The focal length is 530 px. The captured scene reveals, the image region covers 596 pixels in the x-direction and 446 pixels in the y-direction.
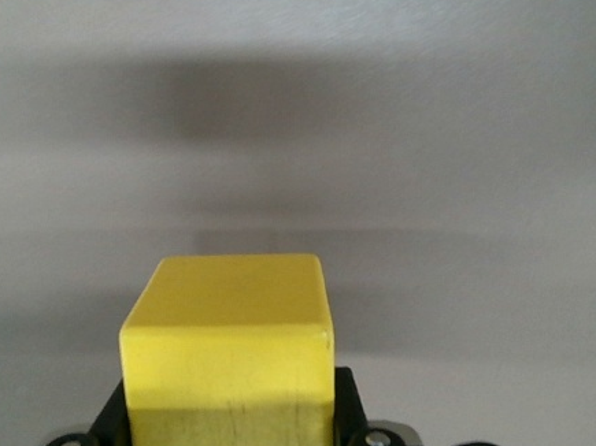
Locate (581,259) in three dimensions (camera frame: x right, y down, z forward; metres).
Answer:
(0.109, 0.014, 0.209)

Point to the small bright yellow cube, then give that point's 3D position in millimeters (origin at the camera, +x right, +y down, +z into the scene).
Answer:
(230,376), at (-16, 36, 125)

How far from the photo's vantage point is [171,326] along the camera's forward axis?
4.90 inches

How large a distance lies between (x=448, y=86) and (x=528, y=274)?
80 mm

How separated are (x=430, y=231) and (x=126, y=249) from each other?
0.12 meters

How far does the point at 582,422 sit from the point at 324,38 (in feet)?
0.63

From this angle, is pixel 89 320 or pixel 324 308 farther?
pixel 89 320

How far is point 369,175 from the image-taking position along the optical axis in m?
0.20

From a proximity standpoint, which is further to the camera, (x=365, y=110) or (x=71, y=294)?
(x=71, y=294)

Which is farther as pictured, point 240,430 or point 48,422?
point 48,422

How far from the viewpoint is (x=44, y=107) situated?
189 mm

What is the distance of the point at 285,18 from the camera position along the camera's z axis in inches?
7.10

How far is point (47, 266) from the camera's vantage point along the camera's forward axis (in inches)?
8.21

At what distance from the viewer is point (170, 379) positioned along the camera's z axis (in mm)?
125

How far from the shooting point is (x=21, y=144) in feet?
0.63

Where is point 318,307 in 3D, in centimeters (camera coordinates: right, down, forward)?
(0.5, 2.1, 13.3)

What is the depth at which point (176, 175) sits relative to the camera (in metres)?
0.20

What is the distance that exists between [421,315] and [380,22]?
114 millimetres
